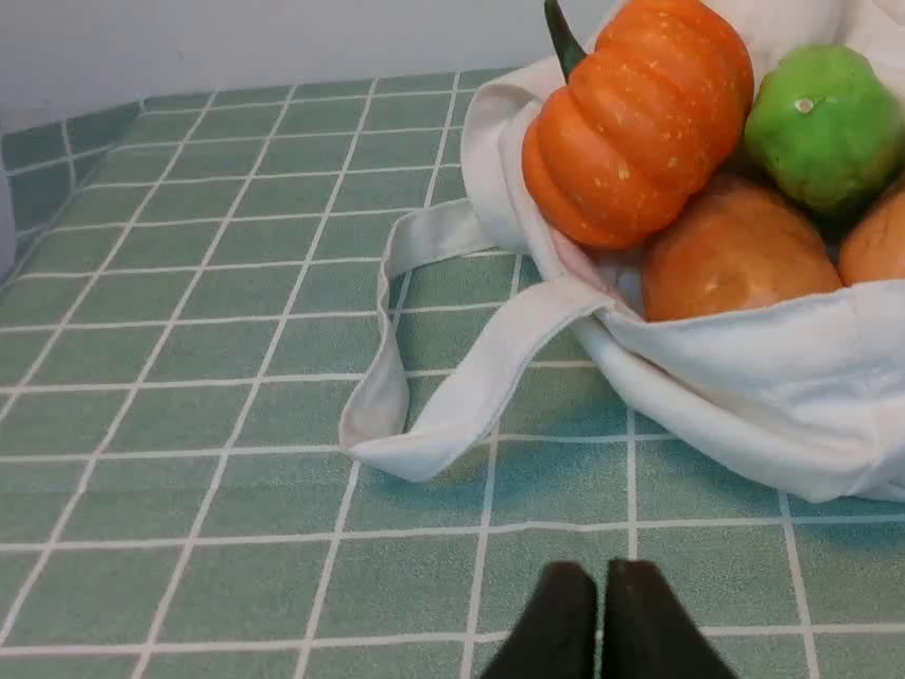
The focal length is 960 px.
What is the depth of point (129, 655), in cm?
27.3
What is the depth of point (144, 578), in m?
0.29
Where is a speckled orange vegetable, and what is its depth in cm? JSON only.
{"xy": [633, 134], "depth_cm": 28.4}
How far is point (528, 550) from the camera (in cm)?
28.9
